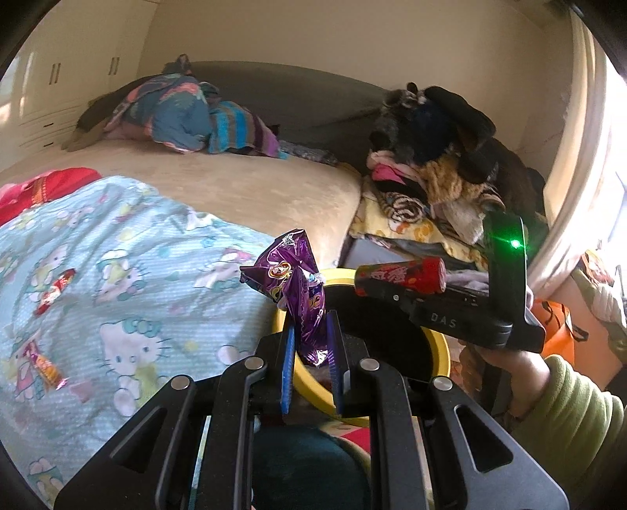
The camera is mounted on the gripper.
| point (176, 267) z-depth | 33 centimeters |
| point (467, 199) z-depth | 81 centimeters |
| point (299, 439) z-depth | 20 centimeters |
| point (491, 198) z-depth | 75 centimeters |
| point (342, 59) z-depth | 131 centimeters |
